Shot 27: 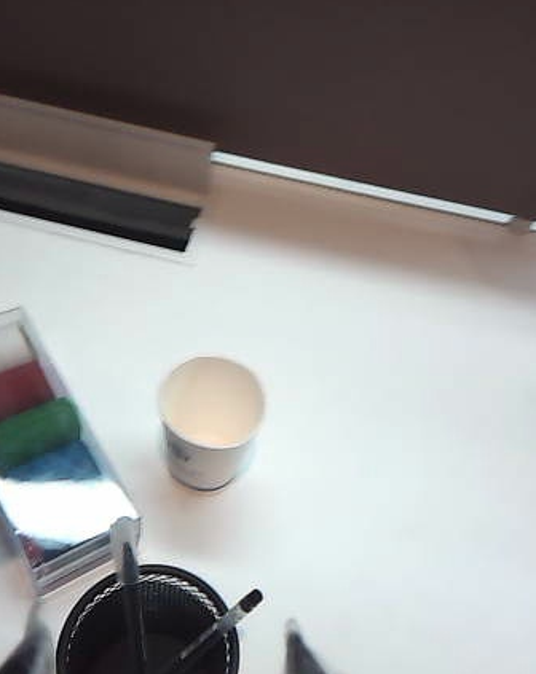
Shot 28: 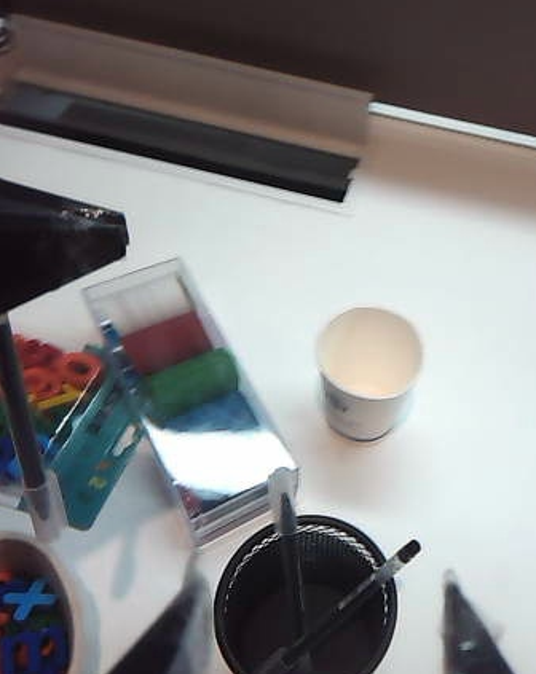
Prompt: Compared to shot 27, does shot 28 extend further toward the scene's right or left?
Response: left

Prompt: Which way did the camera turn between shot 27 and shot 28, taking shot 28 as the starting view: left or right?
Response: right

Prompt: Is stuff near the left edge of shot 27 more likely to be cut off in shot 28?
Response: no

